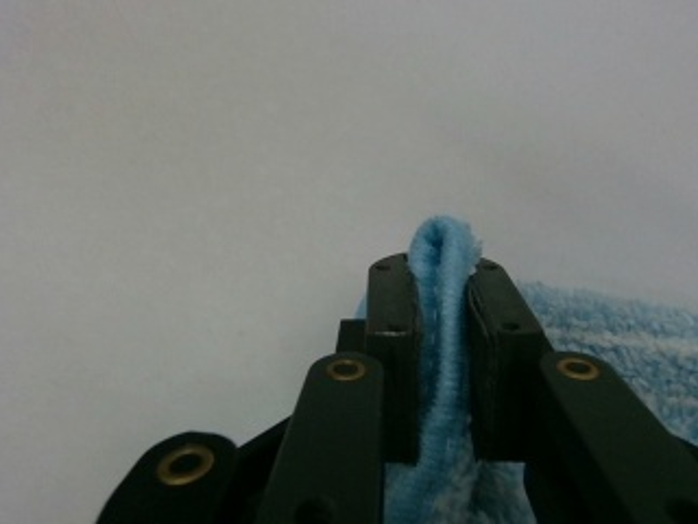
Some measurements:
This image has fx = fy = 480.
(1) Estimate the camera's range to point <631, 193>. (in mm)
Solution: 152 mm
(2) What's the depth to the thin cloth seen at <441, 328>? (in mm)
Solution: 93 mm
(3) Figure out whether point <273, 25> or point <474, 376> is nearer the camera.
Solution: point <474, 376>
(4) Tell me the distance between the camera and point <319, 372>. (in mm)
Solution: 69 mm
(5) What's the z-distance of point <583, 156> from the camera? (in mm)
Solution: 159 mm
